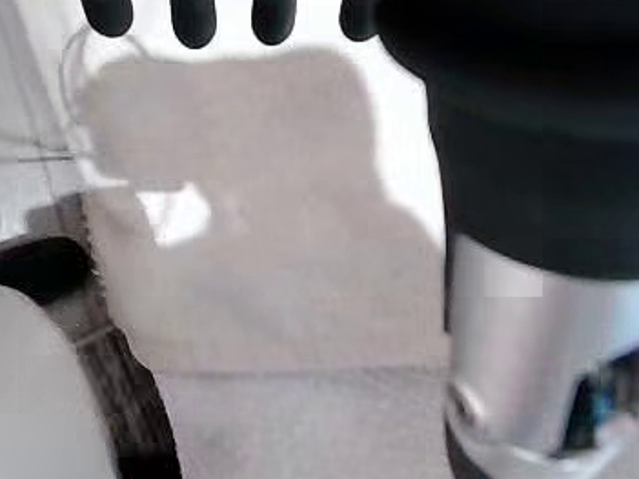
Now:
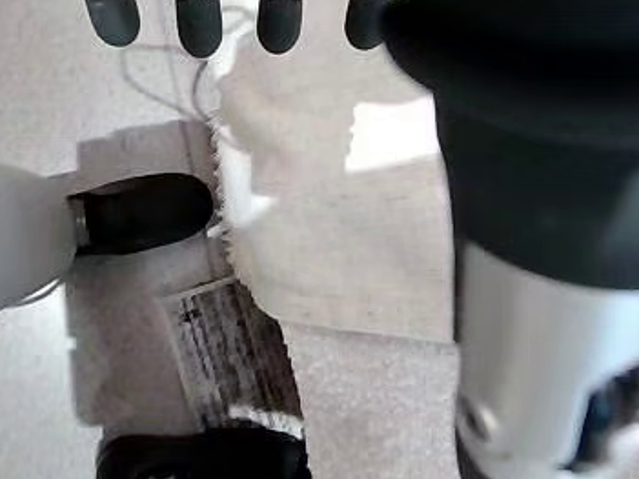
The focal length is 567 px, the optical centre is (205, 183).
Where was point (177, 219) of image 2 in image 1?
[40, 285]
